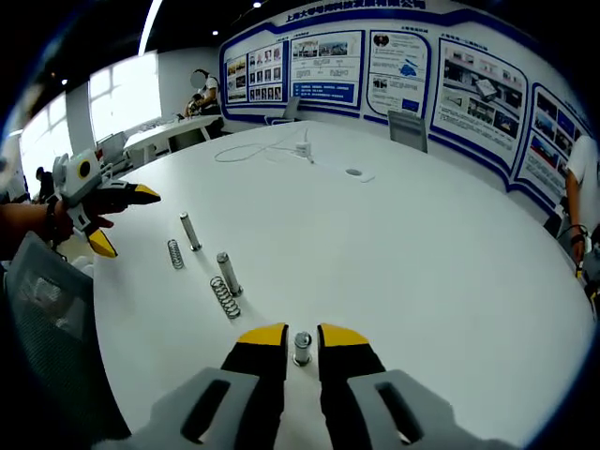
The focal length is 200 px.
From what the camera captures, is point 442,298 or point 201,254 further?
point 201,254

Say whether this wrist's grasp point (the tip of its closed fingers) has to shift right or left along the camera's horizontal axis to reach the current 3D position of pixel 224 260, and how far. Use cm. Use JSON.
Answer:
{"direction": "left", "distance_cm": 7.6}

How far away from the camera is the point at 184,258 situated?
0.238 metres

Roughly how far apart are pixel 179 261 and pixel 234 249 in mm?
81

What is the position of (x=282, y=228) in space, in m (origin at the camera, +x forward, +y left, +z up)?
(0.294, 0.031, 0.007)

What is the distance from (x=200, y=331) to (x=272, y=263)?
0.391 feet

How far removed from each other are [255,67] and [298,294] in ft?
12.620

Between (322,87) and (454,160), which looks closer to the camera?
(454,160)

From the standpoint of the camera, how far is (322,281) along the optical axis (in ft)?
0.729

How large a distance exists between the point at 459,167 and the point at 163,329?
87.72 inches

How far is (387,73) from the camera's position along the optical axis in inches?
55.47

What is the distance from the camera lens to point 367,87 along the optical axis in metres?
1.662

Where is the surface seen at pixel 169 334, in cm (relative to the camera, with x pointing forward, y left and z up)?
(15.4, 14.3, -10.8)

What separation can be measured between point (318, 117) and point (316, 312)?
2711mm

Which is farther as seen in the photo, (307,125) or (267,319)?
(307,125)

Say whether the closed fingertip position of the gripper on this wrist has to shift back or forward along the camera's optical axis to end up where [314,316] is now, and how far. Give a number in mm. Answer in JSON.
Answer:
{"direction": "forward", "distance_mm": 63}

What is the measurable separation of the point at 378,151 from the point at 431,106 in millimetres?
1469

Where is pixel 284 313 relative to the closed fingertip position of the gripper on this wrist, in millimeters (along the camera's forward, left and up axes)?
(64, 23, -21)

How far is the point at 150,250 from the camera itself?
244 mm

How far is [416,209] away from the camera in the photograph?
0.354 metres

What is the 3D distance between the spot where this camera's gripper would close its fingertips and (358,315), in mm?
86

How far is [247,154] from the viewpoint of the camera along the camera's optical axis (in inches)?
22.44

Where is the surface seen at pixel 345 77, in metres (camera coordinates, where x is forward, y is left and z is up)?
(1.748, -0.488, 1.814)

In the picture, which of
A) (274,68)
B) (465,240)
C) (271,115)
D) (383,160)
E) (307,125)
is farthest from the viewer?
(271,115)

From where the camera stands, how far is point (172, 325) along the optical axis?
162mm

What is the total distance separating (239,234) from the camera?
28.0 cm

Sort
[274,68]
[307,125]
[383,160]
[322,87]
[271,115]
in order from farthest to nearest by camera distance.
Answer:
1. [271,115]
2. [274,68]
3. [322,87]
4. [307,125]
5. [383,160]
